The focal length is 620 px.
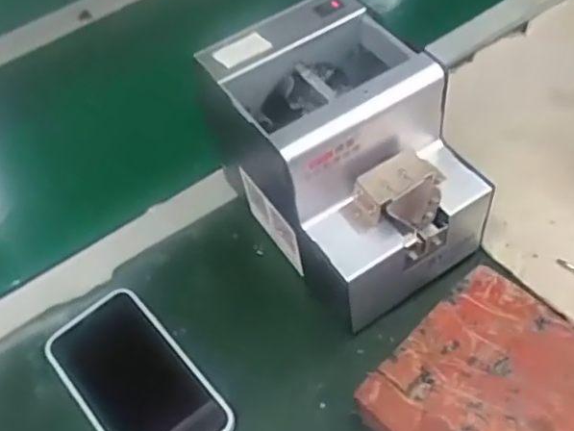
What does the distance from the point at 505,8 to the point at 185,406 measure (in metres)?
0.49

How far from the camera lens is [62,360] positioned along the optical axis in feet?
1.47

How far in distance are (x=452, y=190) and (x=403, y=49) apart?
10.7cm

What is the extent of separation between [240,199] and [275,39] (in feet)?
0.44

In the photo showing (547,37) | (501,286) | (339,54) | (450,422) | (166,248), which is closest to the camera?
(450,422)

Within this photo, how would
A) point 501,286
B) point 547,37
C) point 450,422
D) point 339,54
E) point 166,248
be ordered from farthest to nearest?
1. point 547,37
2. point 166,248
3. point 339,54
4. point 501,286
5. point 450,422

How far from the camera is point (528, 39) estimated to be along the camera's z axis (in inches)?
23.70

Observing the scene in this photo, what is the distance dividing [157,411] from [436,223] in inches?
8.83

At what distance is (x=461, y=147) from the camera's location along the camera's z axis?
0.51 m

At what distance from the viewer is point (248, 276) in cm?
48.8

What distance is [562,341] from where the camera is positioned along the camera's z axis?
375mm

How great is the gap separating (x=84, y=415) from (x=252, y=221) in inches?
7.29

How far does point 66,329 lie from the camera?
46.2cm

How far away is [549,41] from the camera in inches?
23.65

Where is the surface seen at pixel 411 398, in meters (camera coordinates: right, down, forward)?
(0.076, 0.111, 0.371)

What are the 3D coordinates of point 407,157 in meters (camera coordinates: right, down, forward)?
(0.078, -0.038, 0.401)

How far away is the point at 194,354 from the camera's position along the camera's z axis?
446 millimetres

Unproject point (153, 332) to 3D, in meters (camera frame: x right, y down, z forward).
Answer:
(-0.096, 0.084, 0.453)

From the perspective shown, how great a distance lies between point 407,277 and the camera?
428 millimetres

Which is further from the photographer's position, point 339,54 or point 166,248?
point 166,248

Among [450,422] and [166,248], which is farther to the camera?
[166,248]

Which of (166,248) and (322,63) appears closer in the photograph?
(322,63)

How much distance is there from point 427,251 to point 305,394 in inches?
5.01
